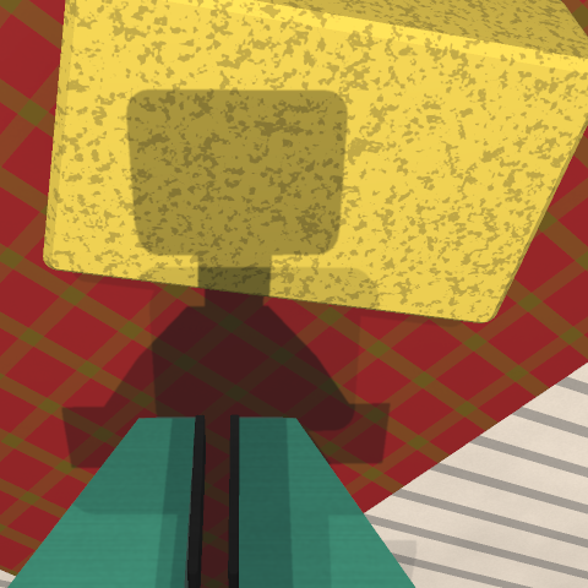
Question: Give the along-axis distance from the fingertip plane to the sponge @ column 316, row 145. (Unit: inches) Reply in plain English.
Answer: Measured along the approach axis, the fingertips are short of the sponge @ column 316, row 145 by 2.9 in.

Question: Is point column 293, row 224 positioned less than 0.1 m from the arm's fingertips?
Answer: Yes

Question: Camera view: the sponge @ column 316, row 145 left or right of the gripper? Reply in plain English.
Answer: Relative to the end effector, the sponge @ column 316, row 145 falls on the right.

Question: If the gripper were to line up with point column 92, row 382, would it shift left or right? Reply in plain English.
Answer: In this image, point column 92, row 382 sits on the gripper's left.

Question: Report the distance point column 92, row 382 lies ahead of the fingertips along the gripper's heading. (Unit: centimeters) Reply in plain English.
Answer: Along the tool axis, point column 92, row 382 sits beyond the tool tip by 11.2 cm.

